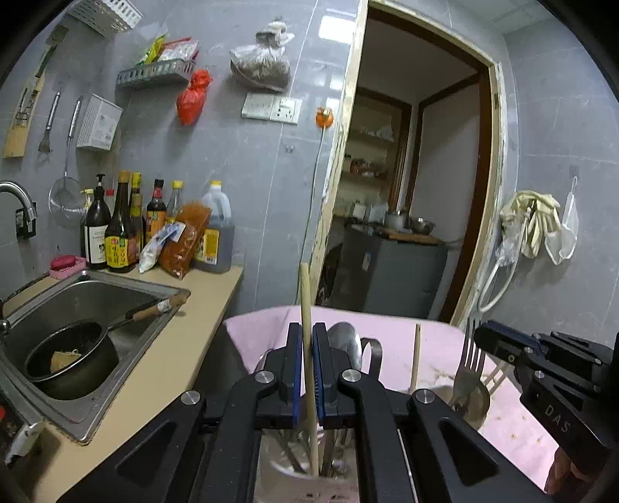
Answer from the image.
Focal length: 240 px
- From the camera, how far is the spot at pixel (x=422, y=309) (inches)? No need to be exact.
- 53 in
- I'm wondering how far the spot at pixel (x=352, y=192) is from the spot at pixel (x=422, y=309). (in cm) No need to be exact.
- 122 cm
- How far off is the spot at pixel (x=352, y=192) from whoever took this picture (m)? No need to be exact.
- 2.05 m
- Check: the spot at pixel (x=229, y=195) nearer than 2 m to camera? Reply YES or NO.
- YES
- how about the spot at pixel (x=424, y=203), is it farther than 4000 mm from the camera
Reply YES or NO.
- NO
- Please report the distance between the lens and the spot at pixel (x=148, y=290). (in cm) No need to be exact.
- 46 cm
